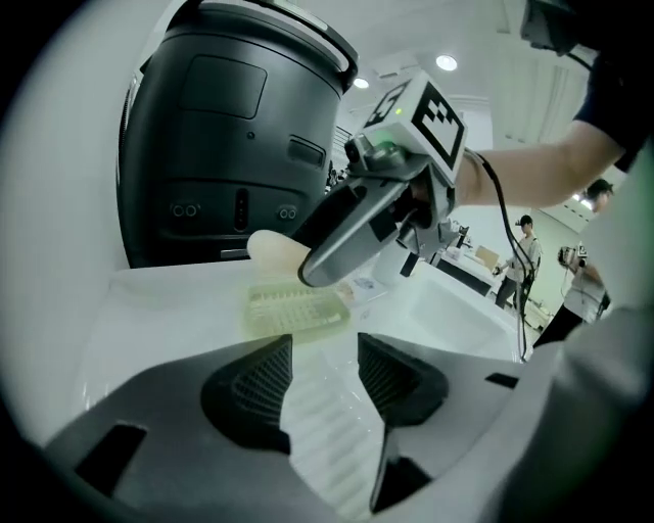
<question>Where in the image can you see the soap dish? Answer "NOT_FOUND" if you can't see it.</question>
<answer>x=295, y=307</answer>
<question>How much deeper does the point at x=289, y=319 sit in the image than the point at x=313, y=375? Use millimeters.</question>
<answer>That's about 42 millimeters.</answer>
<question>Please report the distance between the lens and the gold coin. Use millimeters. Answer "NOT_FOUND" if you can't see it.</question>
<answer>NOT_FOUND</answer>
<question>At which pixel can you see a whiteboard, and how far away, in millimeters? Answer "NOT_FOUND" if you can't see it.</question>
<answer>NOT_FOUND</answer>
